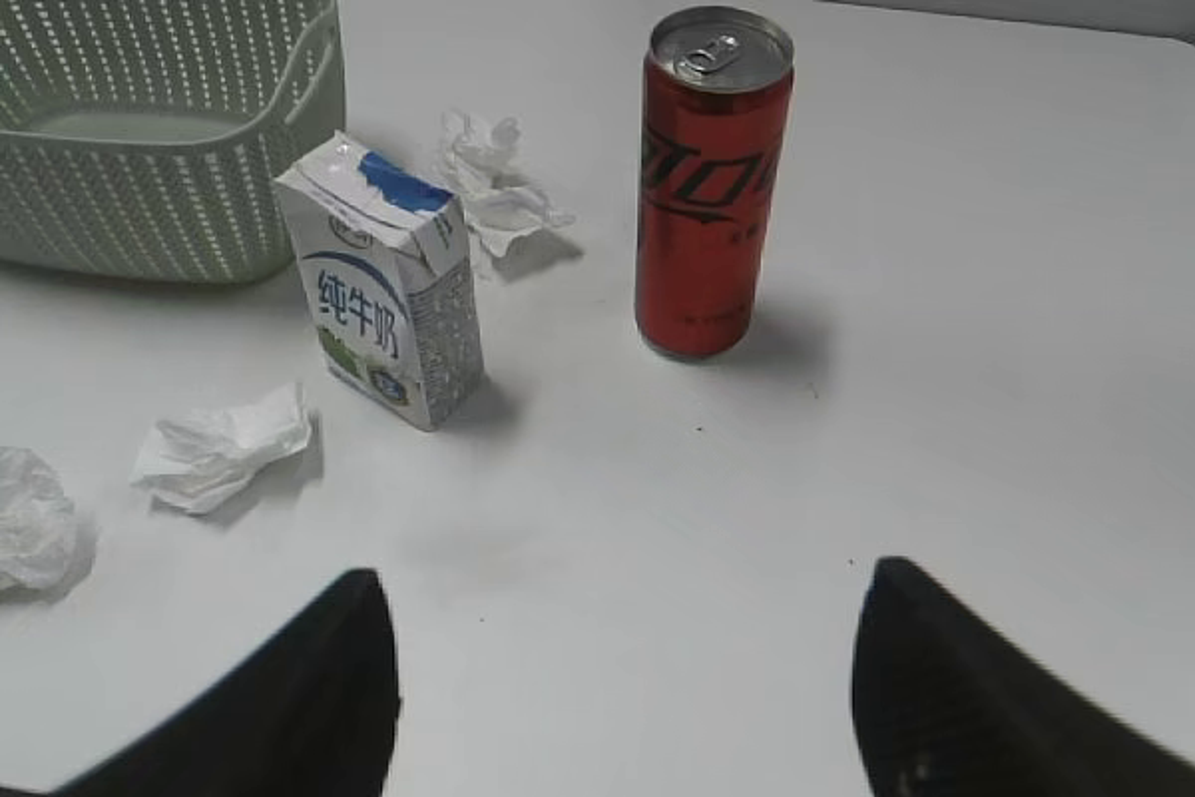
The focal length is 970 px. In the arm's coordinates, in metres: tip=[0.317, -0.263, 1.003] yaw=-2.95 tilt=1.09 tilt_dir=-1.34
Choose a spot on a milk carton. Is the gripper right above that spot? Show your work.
Milk carton: pixel (383, 279)
Where the gripper would land: below the picture
Offset right in the picture ≈ -0.099 m
Offset up in the picture ≈ 0.224 m
Picture right, in the arm's axes = (cos(yaw), sin(yaw)) = (cos(-2.95), sin(-2.95)) = (-0.982, -0.190)
Picture up, in the arm's axes = (-sin(yaw), cos(yaw)) = (0.190, -0.982)
Move = offset right × picture right + offset up × picture up = -0.099 × (-0.982, -0.190) + 0.224 × (0.190, -0.982) = (0.140, -0.201) m
Goal = tip + move = (0.317, -0.263) + (0.140, -0.201) = (0.457, -0.464) m
Length of the move = √(0.140² + (-0.201)²) = 0.245 m
Lined up (within 0.02 m)? 0.245 ≥ 0.02, so no
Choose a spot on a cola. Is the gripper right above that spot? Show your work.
Cola: pixel (716, 184)
Where the gripper would land: below the picture
Offset right in the picture ≈ 0.027 m
Offset up in the picture ≈ 0.256 m
Picture right, in the arm's axes = (cos(yaw), sin(yaw)) = (cos(-2.95), sin(-2.95)) = (-0.982, -0.190)
Picture up, in the arm's axes = (-sin(yaw), cos(yaw)) = (0.190, -0.982)
Move = offset right × picture right + offset up × picture up = 0.027 × (-0.982, -0.190) + 0.256 × (0.190, -0.982) = (0.022, -0.257) m
Goal = tip + move = (0.317, -0.263) + (0.022, -0.257) = (0.339, -0.520) m
Length of the move = √(0.022² + (-0.257)²) = 0.258 m
Lined up (within 0.02 m)? 0.258 ≥ 0.02, so no
